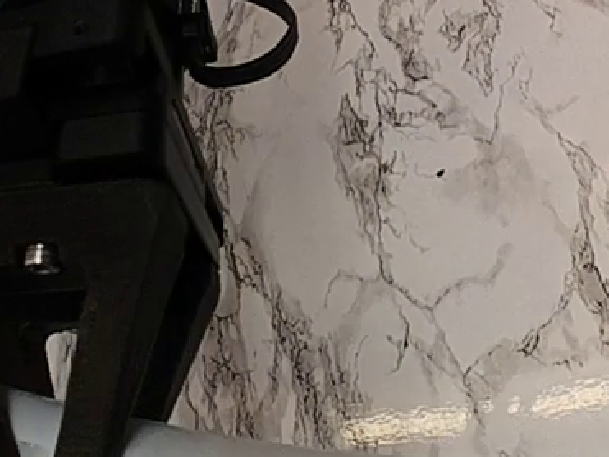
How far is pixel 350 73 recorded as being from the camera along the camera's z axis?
37.2 centimetres

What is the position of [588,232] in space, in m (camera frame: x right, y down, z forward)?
(0.144, 0.002, 0.257)

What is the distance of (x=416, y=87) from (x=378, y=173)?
0.200ft

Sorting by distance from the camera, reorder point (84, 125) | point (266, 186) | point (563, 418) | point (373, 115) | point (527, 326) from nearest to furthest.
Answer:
point (84, 125) < point (563, 418) < point (527, 326) < point (373, 115) < point (266, 186)

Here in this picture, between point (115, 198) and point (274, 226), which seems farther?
point (274, 226)

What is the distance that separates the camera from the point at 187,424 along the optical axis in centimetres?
36.1

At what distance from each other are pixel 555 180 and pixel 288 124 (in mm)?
192

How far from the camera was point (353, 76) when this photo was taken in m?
0.371

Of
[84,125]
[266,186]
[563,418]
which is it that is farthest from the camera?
[266,186]

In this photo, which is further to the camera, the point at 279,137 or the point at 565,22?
the point at 279,137

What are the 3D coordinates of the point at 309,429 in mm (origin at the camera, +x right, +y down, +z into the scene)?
(3, 118, 312)

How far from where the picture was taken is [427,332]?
11.45 inches

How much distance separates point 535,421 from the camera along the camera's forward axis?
0.806 feet

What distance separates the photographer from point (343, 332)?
31.9 cm

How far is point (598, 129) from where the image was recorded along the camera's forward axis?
0.267m

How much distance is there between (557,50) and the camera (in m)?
0.292

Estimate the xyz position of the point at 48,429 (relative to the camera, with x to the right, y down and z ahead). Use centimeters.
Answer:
(-5.3, 4.2, 10.2)

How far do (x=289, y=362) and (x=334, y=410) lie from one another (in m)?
0.043

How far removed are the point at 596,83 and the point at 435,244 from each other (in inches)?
5.14

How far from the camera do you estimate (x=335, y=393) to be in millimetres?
310

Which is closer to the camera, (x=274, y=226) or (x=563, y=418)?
(x=563, y=418)

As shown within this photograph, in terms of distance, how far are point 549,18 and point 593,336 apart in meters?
0.190

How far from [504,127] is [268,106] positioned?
0.180 m
